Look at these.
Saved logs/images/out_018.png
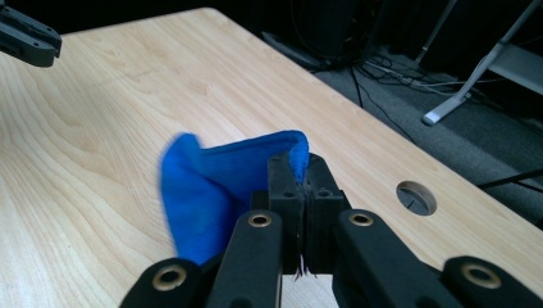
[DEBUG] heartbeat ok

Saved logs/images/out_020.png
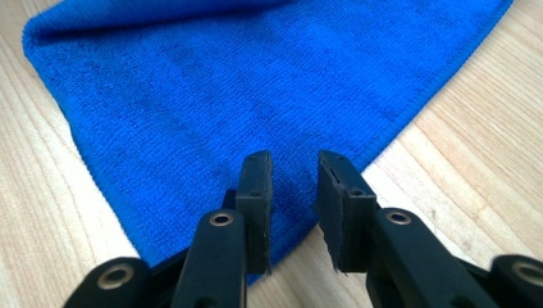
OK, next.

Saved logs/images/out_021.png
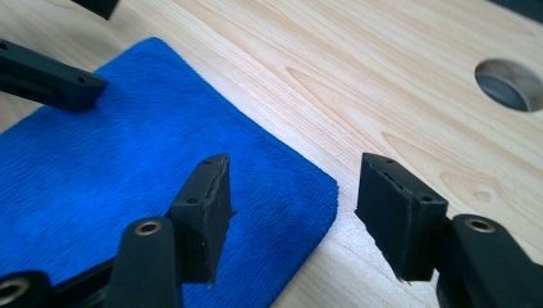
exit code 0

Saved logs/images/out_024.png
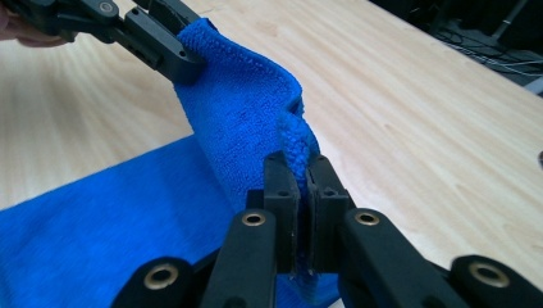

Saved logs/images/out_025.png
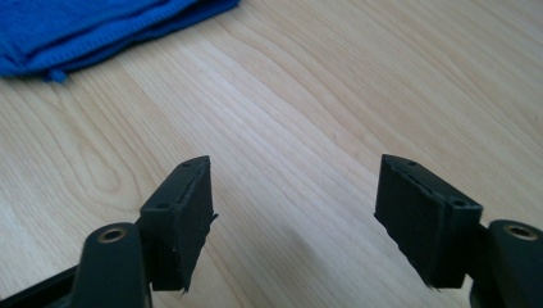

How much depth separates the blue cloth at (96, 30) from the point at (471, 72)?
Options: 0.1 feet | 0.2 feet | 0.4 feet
0.2 feet
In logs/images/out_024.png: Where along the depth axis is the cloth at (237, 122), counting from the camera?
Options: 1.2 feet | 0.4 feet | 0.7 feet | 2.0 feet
0.4 feet
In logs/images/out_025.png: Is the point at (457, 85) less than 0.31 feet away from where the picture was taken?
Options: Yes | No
No
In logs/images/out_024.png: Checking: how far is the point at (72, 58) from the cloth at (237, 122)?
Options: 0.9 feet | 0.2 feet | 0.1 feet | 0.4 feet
0.9 feet
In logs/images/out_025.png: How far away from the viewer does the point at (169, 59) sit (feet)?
0.5 feet
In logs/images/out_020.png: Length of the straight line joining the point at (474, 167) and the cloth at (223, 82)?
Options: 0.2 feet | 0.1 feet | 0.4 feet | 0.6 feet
0.4 feet
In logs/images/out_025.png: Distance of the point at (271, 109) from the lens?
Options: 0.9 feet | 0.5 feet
0.5 feet
